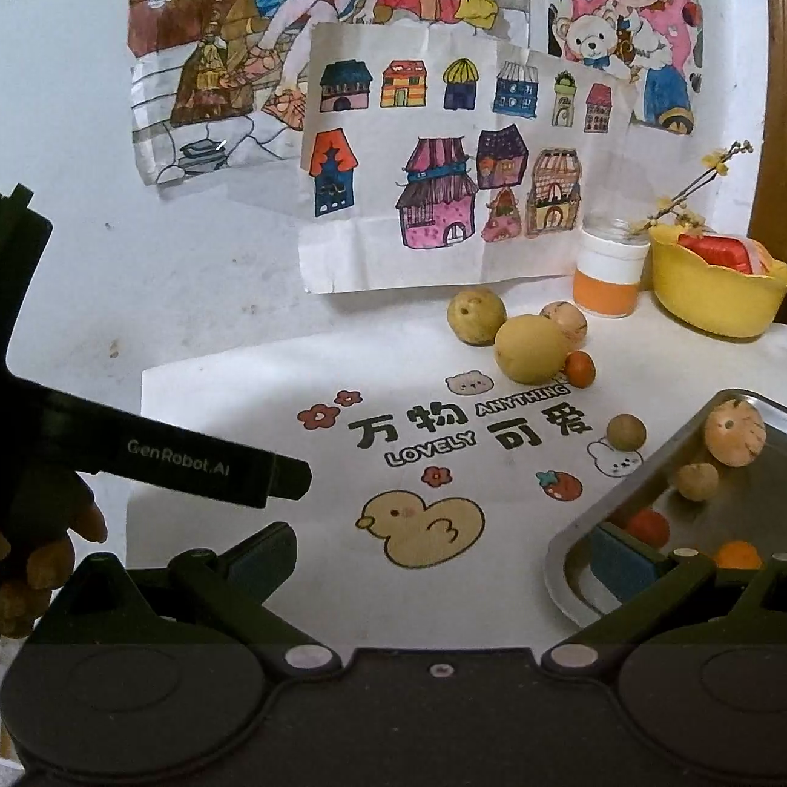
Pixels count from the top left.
Check whether the width of the small yellow-green fruit at x=529, y=342 is under 90 millimetres.
A: No B: Yes
-> B
In the actual world, the yellow bowl at x=717, y=299 is how far from the small yellow-green fruit at x=529, y=342?
A: 258 millimetres B: 162 millimetres
-> A
Find the depth of the small yellow-green fruit at x=529, y=342.
A: 237 millimetres B: 348 millimetres
-> B
closer to camera: the yellow bowl or the yellow fruit at x=626, y=433?
A: the yellow bowl B: the yellow fruit
-> B
